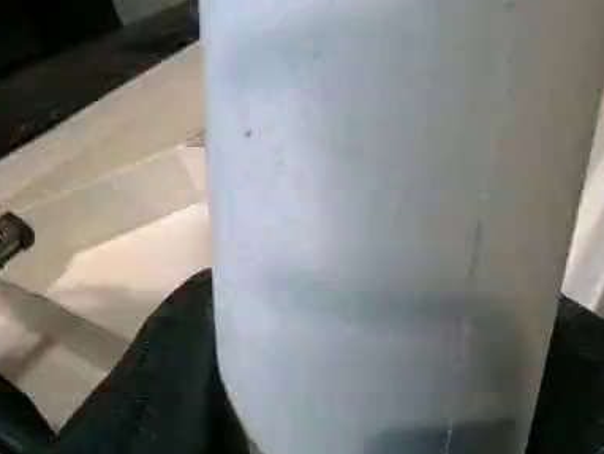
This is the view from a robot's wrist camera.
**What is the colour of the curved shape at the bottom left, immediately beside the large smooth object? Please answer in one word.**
Black

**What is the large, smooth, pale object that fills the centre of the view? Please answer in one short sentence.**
Its identity is unclear, but it is a smooth, pale object with a rounded lower-left corner.

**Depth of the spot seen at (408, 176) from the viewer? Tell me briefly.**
I'd estimate 5.4 cm.

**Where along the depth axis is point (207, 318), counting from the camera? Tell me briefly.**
8.3 cm or so.

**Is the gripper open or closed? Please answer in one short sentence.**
This cannot be determined, as no gripper jaws are clearly visible.

